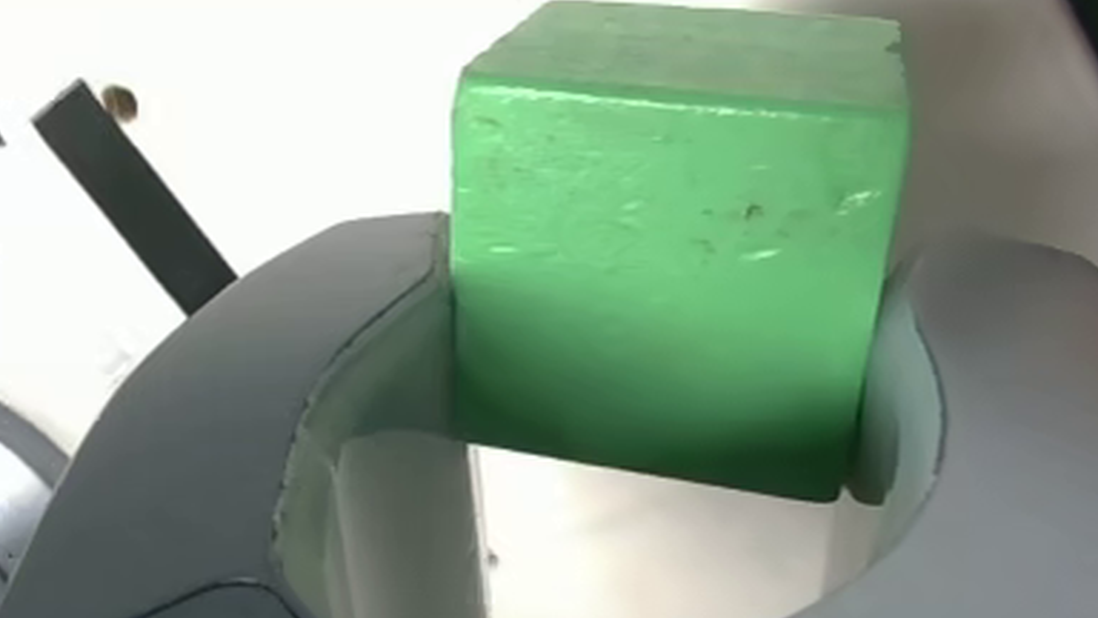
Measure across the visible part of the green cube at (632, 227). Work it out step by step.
True size ~ 3.8 cm
Endpoints: (452, 200), (884, 266)
Apparent size = sqrt((884 - 452)**2 + (266 - 200)**2) = 437 px
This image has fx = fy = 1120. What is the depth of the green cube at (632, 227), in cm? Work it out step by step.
Distance from the camera = focal length * true size / apparent size = 1120 * 3.8 / 437 = 9.7 cm
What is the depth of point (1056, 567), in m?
0.065
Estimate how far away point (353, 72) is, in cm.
22.8
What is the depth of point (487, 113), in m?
0.097
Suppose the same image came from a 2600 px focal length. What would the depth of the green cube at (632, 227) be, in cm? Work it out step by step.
Distance from the camera = focal length * true size / apparent size = 2600 * 3.8 / 437 = 22.6 cm
